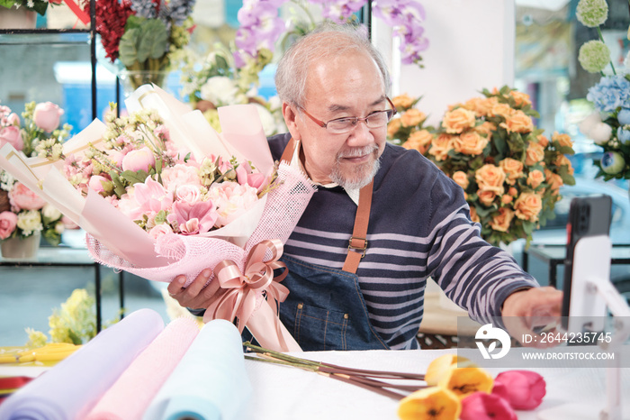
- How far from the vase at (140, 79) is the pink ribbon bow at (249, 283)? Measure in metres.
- 0.88 meters.
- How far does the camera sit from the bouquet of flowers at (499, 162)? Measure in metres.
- 1.83 meters.
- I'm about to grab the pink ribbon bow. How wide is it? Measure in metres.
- 0.11 meters.
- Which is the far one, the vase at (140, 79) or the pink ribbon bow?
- The vase.
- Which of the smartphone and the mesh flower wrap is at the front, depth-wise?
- The smartphone.
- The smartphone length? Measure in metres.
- 0.15 meters.
